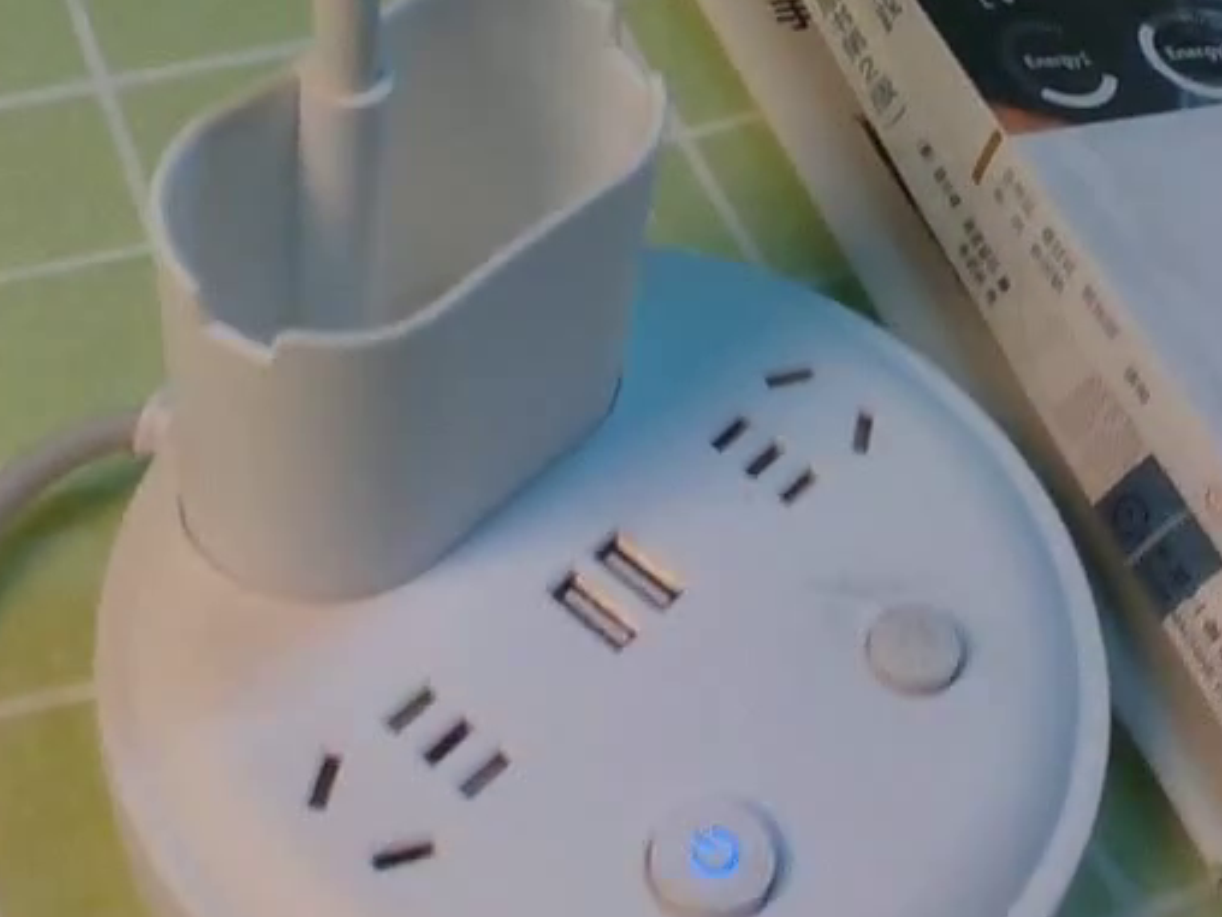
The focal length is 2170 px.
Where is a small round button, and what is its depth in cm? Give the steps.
Location: (710, 858)
Opposite edges: (666, 910), (762, 815)
Apparent span = √((762 - 666)² + (910 - 815)²) = 135 px
Actual span ≈ 1.6 cm
Distance from the camera = focal length × actual span / apparent span = 2170 × 1.6 / 135 = 25.7 cm
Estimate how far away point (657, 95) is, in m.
0.28
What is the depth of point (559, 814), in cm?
27.0
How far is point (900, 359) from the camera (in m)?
0.33
